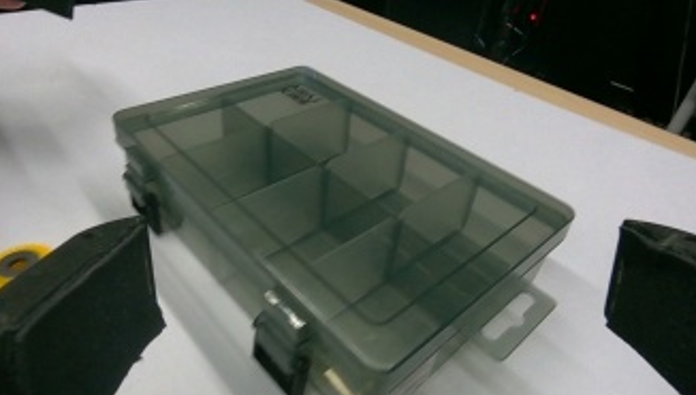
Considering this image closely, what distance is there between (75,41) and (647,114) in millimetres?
2036

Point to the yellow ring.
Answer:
(16, 261)

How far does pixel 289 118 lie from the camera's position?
0.27 metres

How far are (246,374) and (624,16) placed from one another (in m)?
2.05

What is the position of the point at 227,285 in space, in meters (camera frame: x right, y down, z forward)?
(-0.054, 0.039, 0.206)

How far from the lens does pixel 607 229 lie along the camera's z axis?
0.28 meters

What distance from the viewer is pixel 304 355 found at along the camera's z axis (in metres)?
0.16

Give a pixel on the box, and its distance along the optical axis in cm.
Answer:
(336, 214), 23.5 cm

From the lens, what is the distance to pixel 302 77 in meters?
0.31

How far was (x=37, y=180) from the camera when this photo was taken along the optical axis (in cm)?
26.4

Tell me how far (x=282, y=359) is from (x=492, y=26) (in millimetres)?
1841

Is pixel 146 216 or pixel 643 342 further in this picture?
pixel 146 216

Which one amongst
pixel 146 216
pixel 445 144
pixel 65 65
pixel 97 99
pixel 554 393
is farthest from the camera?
pixel 65 65

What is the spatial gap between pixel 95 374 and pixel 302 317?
0.09 m

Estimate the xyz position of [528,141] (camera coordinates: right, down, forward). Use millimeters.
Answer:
(138, -43, 359)

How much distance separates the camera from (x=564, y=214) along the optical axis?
211 millimetres

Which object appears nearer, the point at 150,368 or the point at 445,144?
the point at 150,368

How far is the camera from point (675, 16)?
1608mm

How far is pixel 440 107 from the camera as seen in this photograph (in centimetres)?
39.4
